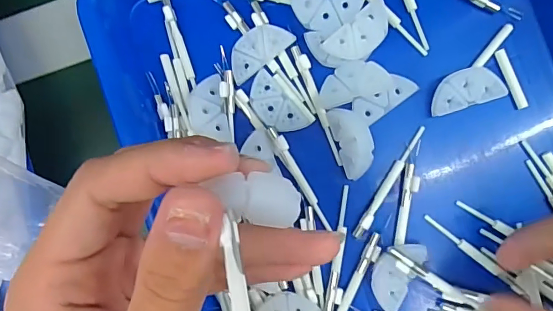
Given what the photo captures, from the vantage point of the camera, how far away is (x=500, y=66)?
0.240 meters

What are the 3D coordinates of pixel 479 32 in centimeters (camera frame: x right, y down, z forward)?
(11.1, -6.7, 24.2)

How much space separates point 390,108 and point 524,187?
0.084 metres

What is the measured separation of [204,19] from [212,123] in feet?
0.197

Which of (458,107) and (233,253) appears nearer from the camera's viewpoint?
(233,253)

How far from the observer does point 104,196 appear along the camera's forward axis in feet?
0.440

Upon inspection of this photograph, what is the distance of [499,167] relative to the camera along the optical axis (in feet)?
0.794

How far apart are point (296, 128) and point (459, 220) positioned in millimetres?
102

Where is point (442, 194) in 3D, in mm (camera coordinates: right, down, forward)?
(91, 21, 242)

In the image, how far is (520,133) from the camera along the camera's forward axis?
0.788ft

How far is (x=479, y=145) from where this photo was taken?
244 mm

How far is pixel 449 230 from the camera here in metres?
0.240

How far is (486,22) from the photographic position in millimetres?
241

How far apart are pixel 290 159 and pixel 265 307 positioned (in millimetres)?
80

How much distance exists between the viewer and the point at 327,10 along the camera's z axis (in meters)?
0.238

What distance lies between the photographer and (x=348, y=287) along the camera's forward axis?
0.241 meters

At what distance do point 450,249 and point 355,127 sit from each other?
8.4 centimetres

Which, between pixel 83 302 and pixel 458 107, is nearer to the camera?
pixel 83 302

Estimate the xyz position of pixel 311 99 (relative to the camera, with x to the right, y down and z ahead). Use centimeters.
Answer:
(1.9, -3.1, 24.5)

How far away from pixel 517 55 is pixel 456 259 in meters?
0.117
